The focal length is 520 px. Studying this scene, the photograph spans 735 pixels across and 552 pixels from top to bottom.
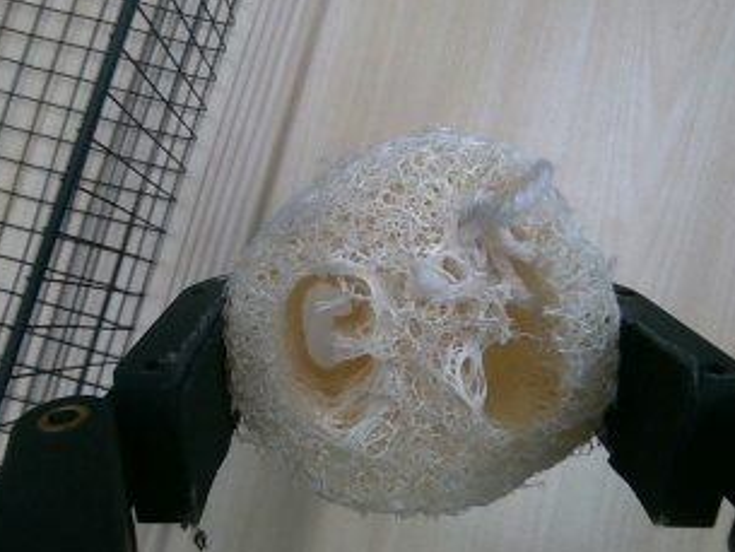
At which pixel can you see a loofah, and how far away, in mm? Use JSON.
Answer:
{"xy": [422, 316], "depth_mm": 67}

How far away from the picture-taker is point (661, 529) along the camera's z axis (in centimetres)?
20.2

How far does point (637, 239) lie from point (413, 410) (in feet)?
0.593

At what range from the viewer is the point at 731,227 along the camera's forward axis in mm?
214

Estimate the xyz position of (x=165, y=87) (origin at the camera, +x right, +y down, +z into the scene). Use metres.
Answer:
(-0.084, -0.078, 0.213)

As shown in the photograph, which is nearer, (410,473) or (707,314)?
(410,473)

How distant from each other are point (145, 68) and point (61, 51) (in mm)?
37

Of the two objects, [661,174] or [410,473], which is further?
[661,174]

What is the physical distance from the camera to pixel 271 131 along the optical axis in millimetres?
213

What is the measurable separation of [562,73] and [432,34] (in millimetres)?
57

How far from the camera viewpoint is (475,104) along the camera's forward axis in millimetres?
216

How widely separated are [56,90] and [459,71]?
0.548 ft

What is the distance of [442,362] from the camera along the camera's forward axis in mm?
67

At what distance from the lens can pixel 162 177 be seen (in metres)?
0.210

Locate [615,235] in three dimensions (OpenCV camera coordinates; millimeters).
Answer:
(100, -17, 212)

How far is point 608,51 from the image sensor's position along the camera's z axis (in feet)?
0.721

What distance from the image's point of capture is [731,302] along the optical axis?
0.691 ft
